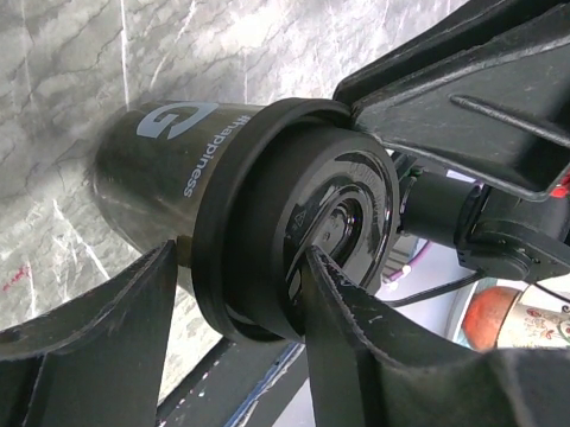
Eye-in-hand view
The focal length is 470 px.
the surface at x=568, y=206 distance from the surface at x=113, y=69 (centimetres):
34.5
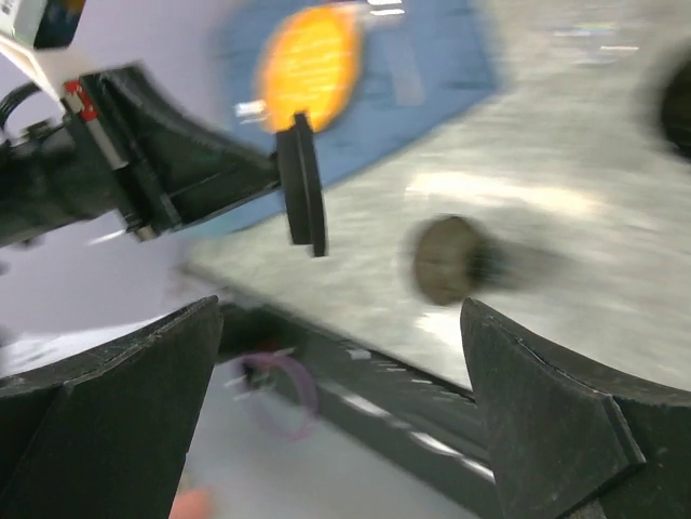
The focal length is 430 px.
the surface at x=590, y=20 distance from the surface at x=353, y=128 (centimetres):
30.3
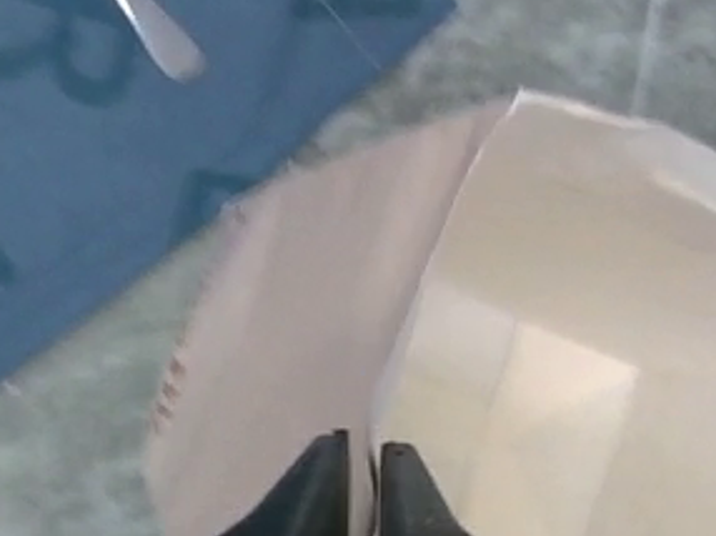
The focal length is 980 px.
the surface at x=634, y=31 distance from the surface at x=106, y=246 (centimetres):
26.5
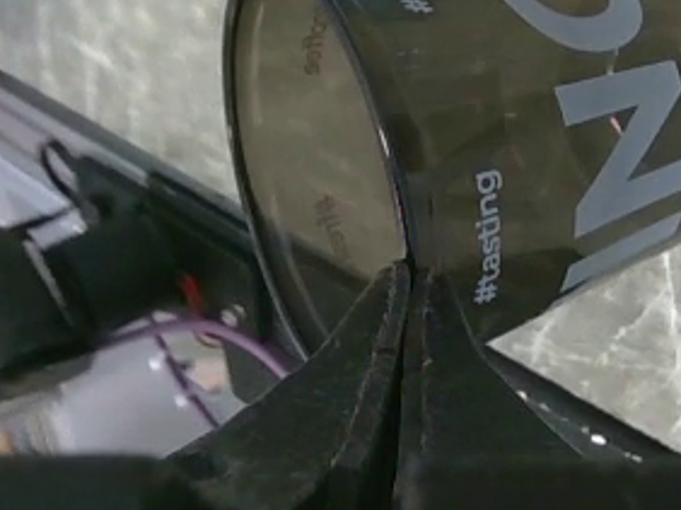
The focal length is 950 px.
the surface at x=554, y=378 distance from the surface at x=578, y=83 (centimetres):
22.8
